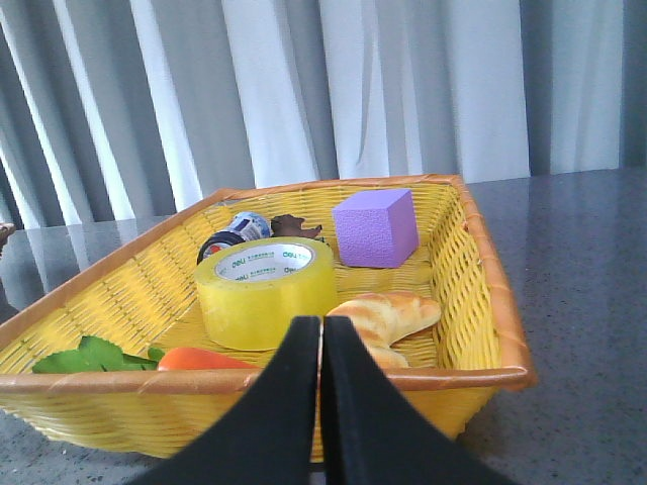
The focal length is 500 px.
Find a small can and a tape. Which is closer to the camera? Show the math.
Small can: at (248, 226), depth ≈ 50.7 cm
Tape: at (259, 283), depth ≈ 35.7 cm
Compare the depths: 35.7 < 50.7
Closer to the camera: tape
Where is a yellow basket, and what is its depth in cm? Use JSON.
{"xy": [133, 300], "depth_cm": 39.3}
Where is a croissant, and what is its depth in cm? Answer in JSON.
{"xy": [382, 317], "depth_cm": 32.0}
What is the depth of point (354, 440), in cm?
6.6
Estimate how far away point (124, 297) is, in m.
0.385
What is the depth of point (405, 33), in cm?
68.7
